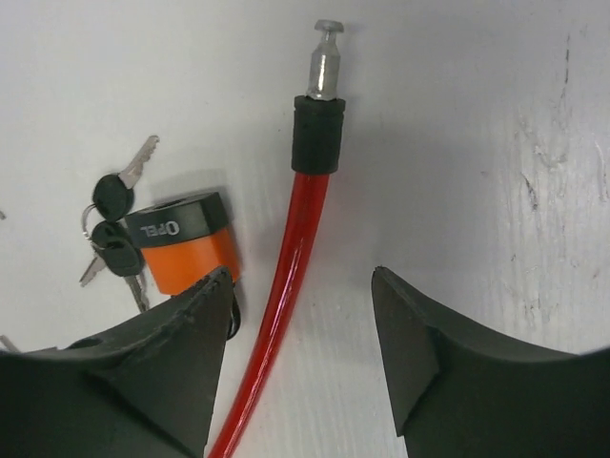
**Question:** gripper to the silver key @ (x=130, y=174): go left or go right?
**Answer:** Left

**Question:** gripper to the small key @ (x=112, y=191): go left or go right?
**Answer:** Left

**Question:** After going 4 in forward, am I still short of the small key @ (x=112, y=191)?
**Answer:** Nope

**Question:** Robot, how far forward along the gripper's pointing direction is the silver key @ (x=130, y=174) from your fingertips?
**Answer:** 0.060 m

